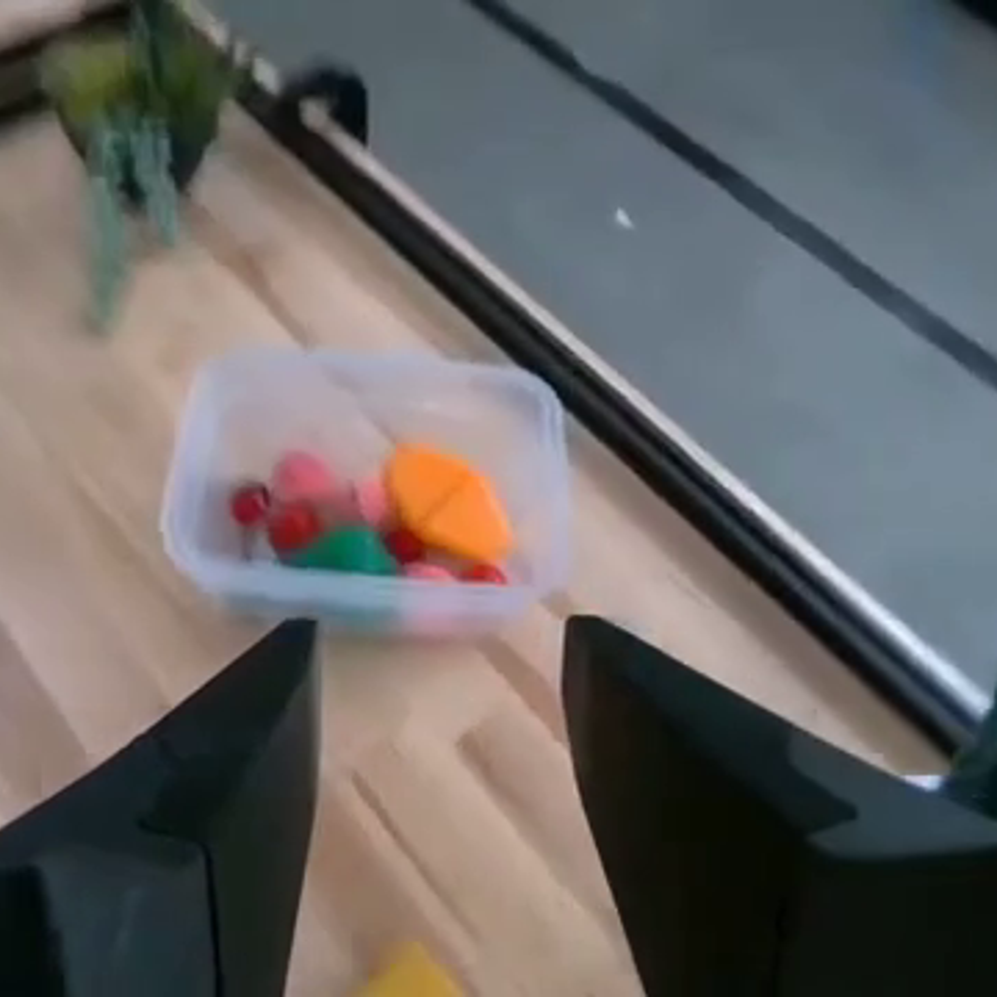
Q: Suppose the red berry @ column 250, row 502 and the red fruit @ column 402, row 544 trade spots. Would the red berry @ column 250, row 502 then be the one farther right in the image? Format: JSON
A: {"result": "yes"}
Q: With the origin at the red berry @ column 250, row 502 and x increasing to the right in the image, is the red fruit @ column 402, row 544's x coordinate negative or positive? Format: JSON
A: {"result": "positive"}
